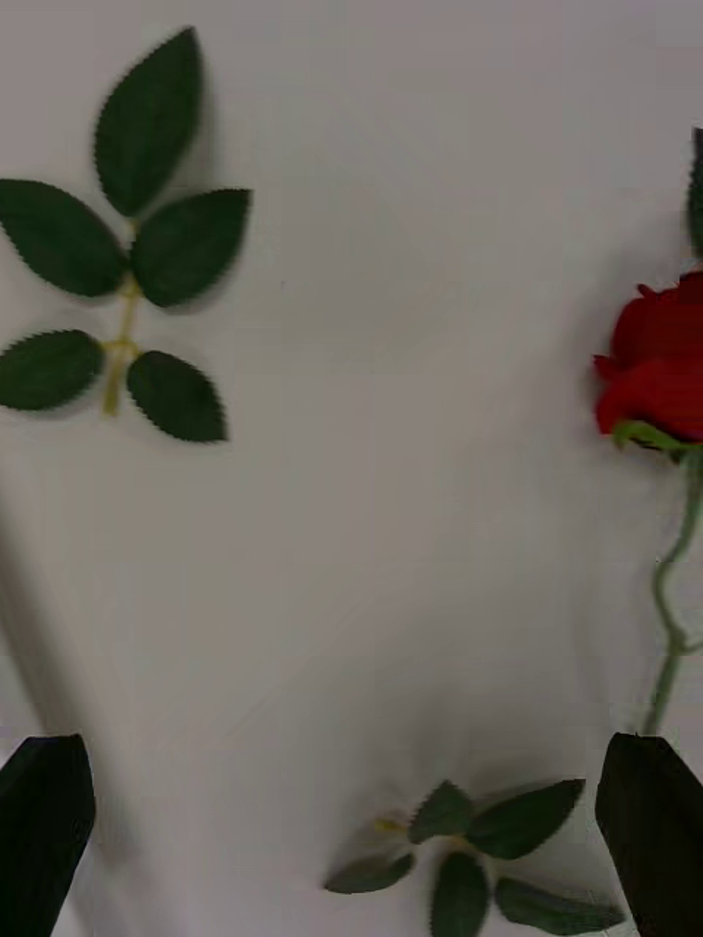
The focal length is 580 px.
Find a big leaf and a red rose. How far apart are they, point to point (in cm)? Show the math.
Big leaf: pixel (145, 128), depth ≈ 21.8 cm
Red rose: pixel (655, 359), depth ≈ 20.9 cm
Offset in the image plane ≈ 21.1 cm
Depth offset = 21.8 − 20.9 = 0.9 cm
Distance = √(offset in the image plane² + depth offset²) = √(21.1² + 0.9²) = 21.1 cm
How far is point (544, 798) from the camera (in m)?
0.26
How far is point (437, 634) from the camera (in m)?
0.26
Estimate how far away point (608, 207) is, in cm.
24.5
